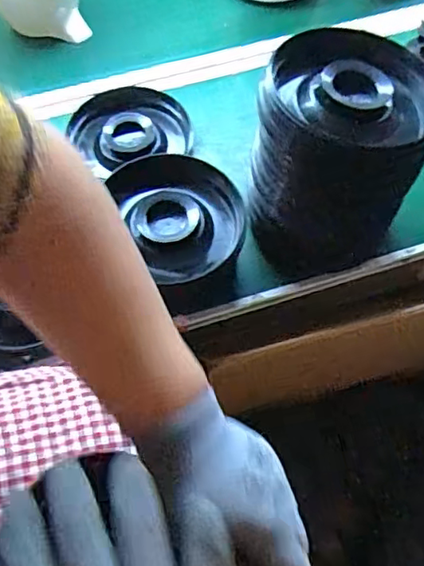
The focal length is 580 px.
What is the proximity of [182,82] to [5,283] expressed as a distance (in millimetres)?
553

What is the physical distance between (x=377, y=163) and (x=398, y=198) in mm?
63

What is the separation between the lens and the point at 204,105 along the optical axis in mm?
772

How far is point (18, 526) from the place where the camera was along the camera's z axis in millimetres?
278

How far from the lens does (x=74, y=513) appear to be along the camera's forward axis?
0.275 m

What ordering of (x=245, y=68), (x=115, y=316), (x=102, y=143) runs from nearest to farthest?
(x=115, y=316), (x=102, y=143), (x=245, y=68)

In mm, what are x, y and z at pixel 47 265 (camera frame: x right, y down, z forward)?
(-90, -10, 312)

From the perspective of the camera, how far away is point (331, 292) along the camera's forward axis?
2.665ft

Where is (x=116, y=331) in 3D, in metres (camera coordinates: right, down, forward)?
(-0.053, 0.026, 0.324)

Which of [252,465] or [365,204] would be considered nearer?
[252,465]

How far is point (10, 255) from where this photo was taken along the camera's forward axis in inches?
12.21

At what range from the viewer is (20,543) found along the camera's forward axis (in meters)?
0.275

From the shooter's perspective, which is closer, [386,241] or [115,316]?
[115,316]

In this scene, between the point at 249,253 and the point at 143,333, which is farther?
the point at 249,253

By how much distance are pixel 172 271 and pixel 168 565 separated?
0.330 meters

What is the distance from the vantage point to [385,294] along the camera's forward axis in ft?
2.713

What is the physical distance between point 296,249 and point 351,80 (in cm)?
19.4

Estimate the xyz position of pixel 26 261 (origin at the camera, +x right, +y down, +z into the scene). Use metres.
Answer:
(-0.101, -0.012, 0.311)

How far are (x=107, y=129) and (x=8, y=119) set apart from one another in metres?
0.389

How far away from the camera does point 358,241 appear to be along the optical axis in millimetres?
638

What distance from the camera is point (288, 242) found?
24.72 inches

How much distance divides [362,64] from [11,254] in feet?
1.188

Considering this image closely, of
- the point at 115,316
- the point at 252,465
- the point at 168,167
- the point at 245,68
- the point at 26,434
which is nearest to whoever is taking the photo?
the point at 115,316
